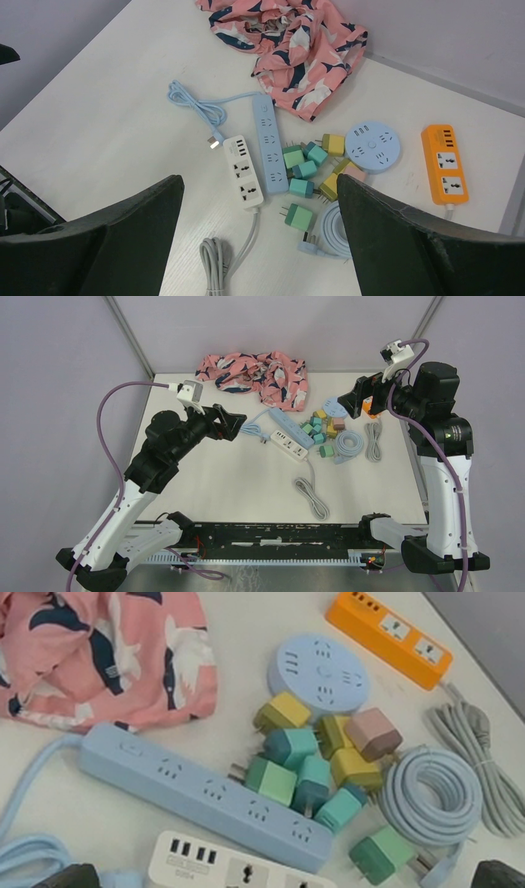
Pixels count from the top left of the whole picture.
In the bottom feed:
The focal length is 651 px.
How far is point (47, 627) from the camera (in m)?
0.540
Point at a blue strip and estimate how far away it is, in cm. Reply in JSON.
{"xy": [209, 797], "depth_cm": 54.9}
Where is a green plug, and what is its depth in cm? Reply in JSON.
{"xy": [270, 780], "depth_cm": 59.2}
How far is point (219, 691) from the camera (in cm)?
66.2
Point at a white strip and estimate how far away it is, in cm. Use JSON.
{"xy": [243, 884], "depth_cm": 52.3}
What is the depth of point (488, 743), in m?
0.735
